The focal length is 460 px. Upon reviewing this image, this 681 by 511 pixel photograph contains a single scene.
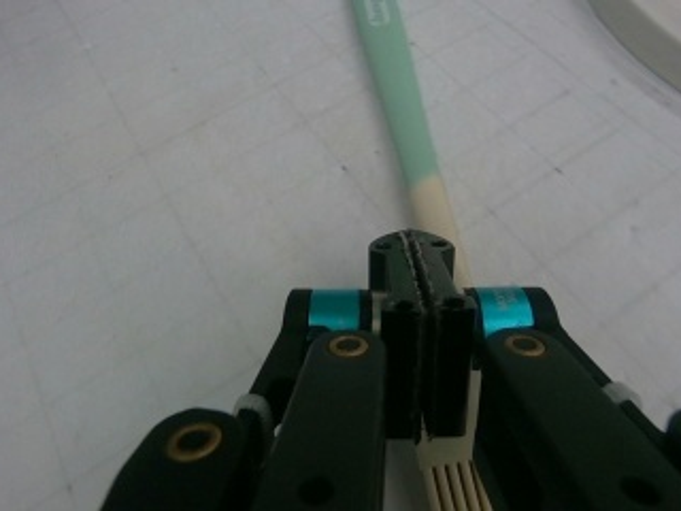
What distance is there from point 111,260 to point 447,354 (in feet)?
0.321

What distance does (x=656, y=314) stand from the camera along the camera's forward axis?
0.105 meters

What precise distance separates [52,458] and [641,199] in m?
0.157

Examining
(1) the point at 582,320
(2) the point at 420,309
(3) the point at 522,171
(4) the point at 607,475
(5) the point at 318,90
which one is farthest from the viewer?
(5) the point at 318,90

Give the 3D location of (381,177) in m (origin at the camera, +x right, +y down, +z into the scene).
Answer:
(0.012, -0.022, 0.131)

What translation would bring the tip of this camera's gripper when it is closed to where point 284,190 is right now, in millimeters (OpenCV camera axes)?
(-30, -25, 21)

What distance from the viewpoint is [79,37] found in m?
0.176

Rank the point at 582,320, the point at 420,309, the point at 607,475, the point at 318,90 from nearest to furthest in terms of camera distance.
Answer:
1. the point at 607,475
2. the point at 420,309
3. the point at 582,320
4. the point at 318,90

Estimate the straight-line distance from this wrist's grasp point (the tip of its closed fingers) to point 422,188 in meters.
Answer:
0.030

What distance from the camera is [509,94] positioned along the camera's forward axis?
14.0cm

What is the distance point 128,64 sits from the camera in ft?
0.542

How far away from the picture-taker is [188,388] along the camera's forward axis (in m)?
0.110

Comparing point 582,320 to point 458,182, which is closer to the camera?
point 582,320

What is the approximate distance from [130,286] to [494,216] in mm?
98

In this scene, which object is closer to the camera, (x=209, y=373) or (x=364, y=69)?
(x=209, y=373)

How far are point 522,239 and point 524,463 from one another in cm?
6.9

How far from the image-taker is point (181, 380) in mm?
111

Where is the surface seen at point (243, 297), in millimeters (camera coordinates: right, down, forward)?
(-24, 11, 119)

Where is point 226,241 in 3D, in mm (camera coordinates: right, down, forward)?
(-31, -4, 127)

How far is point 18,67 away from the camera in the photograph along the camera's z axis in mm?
171

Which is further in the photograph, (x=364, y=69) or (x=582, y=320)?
(x=364, y=69)

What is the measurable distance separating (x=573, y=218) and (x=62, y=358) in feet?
0.441

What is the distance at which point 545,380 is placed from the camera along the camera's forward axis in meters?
0.060

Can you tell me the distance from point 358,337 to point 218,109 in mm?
109

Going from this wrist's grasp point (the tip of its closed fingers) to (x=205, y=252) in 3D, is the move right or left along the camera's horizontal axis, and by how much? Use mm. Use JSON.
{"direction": "left", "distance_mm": 50}

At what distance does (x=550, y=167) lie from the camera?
0.126 m

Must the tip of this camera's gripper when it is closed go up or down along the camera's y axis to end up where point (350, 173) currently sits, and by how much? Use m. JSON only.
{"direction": "up", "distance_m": 0.030}
